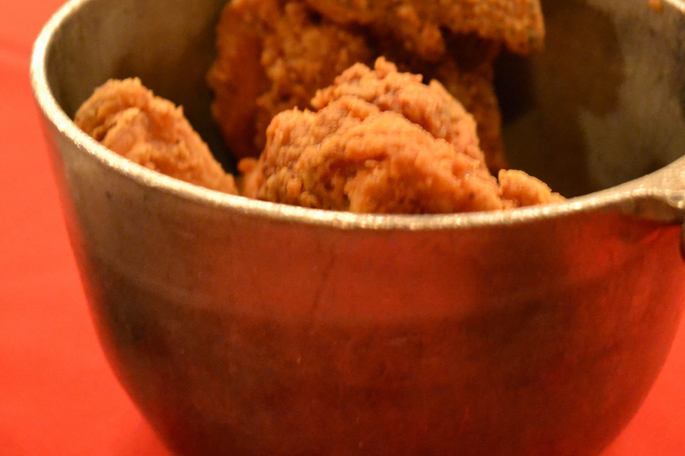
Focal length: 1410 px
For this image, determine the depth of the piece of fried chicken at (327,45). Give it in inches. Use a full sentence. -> From where the picture was taken, the piece of fried chicken at (327,45) is about 16.9 inches away.
